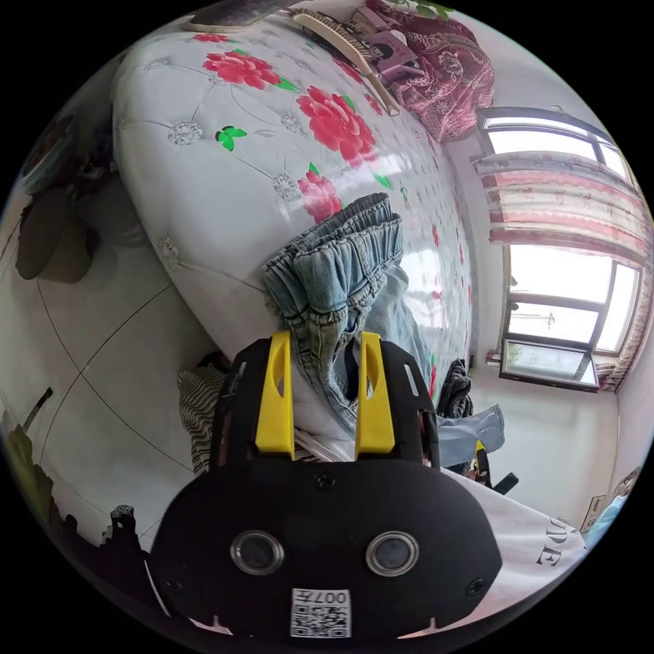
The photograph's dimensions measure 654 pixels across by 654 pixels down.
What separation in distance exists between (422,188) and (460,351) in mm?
1168

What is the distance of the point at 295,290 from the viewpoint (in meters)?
0.140

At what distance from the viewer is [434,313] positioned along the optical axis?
1.874ft

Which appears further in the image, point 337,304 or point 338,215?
point 338,215

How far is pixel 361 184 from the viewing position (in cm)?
24.9

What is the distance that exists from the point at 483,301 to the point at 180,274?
2442 millimetres

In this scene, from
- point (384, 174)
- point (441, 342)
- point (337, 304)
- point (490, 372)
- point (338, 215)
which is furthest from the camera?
point (490, 372)

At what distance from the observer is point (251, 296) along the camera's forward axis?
0.154 m

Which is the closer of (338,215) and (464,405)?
(338,215)

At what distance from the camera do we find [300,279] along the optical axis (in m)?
0.137

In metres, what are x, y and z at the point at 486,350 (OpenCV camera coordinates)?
(2.092, 0.256, 2.045)

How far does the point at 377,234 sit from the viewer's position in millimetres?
173

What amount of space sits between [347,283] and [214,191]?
137 millimetres

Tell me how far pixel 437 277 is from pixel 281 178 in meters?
0.599

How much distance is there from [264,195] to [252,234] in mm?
43

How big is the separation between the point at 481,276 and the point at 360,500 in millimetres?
2262

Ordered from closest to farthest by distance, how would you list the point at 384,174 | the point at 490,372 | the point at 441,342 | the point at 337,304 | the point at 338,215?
the point at 337,304 → the point at 338,215 → the point at 384,174 → the point at 441,342 → the point at 490,372

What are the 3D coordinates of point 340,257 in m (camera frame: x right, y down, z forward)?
(0.008, -0.055, 0.137)

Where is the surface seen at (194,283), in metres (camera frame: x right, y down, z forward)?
(-0.113, -0.040, 0.133)

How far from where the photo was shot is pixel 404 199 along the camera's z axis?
0.368 m

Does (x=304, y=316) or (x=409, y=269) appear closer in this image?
(x=304, y=316)

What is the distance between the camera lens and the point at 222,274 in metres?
0.137

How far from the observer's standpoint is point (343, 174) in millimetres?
219
